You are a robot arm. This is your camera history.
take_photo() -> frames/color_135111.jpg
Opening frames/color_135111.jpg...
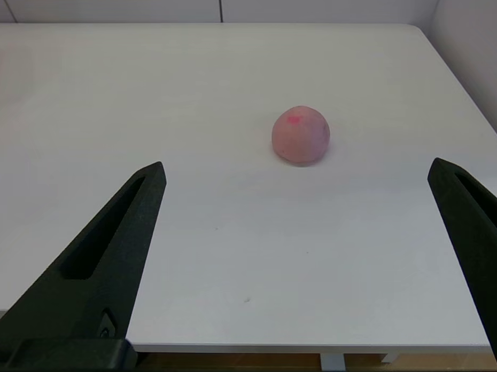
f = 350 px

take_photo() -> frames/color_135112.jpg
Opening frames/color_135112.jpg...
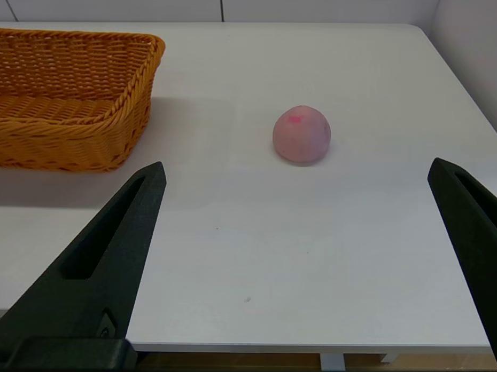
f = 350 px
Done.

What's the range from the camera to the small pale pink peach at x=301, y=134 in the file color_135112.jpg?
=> Approx. 35.7 centimetres
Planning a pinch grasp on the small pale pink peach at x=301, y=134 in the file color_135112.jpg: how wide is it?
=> Approx. 6.2 centimetres
